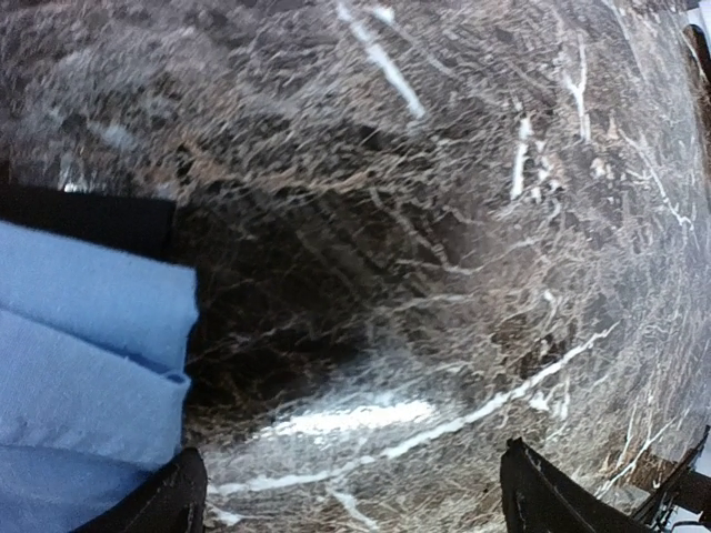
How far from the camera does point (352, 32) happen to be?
0.369 feet

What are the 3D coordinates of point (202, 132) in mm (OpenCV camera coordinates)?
(-40, -38, 98)

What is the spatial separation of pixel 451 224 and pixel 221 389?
0.316 feet

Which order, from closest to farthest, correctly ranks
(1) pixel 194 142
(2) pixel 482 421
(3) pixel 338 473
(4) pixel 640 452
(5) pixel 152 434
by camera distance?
(5) pixel 152 434, (1) pixel 194 142, (3) pixel 338 473, (2) pixel 482 421, (4) pixel 640 452

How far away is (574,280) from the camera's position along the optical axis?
0.561 ft

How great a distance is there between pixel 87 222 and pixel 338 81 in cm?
8.7

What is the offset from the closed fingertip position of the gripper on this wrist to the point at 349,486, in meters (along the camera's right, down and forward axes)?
(-0.001, 0.029, 0.036)

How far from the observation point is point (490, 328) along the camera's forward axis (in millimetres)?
148

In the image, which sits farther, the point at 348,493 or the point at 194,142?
the point at 348,493

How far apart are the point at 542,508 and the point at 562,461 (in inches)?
6.34

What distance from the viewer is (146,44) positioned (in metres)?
0.09

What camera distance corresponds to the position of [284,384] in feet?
0.38

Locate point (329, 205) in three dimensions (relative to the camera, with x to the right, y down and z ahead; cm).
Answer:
(-0.5, -1.9, 11.5)

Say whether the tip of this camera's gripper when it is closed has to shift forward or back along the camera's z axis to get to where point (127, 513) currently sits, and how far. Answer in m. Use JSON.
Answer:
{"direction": "back", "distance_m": 0.035}

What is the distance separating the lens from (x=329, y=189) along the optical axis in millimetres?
115

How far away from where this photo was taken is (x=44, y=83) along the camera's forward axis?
3.01 inches

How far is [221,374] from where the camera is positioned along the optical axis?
0.350 ft

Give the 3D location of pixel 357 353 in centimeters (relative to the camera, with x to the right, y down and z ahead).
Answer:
(0.4, 2.8, 12.4)

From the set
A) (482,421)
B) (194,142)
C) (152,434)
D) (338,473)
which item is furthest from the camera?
(482,421)

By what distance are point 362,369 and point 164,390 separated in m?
0.07

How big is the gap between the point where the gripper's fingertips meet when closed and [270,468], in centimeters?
3.9

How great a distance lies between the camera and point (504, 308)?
15.0cm

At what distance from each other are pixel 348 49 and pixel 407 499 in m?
0.17

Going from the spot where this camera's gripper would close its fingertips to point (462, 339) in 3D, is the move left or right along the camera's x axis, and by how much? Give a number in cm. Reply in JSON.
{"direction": "right", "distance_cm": 4.3}

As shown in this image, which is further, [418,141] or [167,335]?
[418,141]

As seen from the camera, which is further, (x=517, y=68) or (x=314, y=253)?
(x=517, y=68)

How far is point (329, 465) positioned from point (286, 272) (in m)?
0.07
